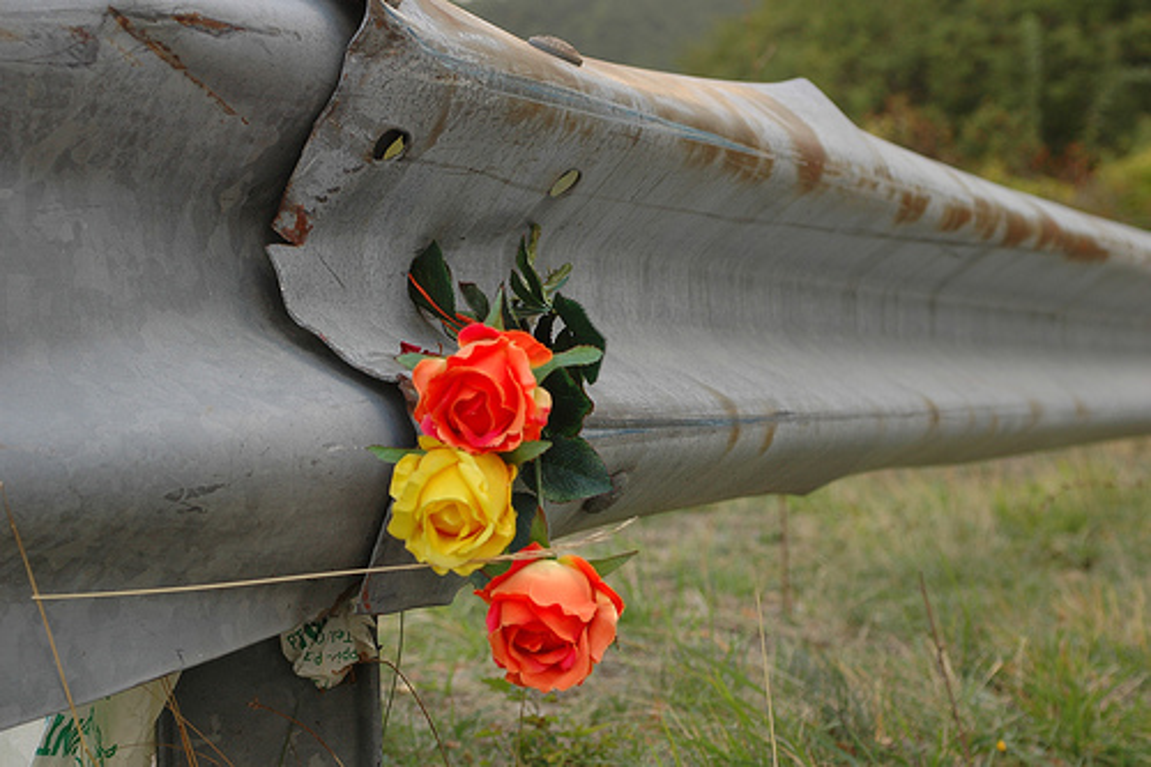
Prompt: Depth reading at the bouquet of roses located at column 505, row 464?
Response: 85.6 cm

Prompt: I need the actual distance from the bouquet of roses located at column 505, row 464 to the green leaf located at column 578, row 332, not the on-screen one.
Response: 11.3 cm

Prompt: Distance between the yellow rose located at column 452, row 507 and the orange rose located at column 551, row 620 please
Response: 7.8 cm

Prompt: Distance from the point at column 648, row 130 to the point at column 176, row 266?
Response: 33.5 cm

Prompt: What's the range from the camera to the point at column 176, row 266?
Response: 86.0 cm

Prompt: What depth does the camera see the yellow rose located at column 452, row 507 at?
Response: 82.0 cm

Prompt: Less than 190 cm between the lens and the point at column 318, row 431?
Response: yes

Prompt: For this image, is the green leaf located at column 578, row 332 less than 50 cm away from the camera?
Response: no

